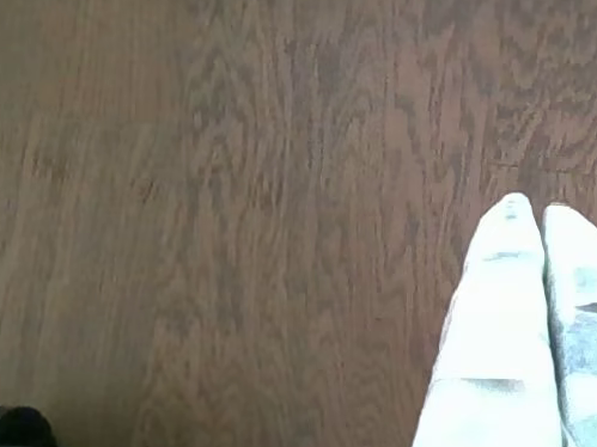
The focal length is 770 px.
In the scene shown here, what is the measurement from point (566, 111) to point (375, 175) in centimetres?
17.0

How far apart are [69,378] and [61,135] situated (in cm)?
20.1

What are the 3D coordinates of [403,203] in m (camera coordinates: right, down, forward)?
(0.089, -0.016, 0.644)

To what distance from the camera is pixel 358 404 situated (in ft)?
2.076

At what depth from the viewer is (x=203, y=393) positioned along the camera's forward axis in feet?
2.152

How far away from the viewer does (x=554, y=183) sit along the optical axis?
0.623m

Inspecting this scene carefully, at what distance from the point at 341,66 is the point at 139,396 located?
12.58 inches

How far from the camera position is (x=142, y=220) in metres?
0.682

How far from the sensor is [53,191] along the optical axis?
698 mm

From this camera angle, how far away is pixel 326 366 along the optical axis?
2.102ft

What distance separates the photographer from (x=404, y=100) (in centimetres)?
65.3

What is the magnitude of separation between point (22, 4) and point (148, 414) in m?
0.361

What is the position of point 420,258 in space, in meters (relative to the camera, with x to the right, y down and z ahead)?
(0.102, 0.029, 0.637)

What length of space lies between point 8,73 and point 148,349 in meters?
0.260

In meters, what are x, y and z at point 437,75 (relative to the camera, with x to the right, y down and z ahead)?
(0.118, -0.125, 0.651)

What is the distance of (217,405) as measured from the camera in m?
0.653

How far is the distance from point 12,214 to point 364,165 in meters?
0.293

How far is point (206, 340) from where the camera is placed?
66.1 centimetres
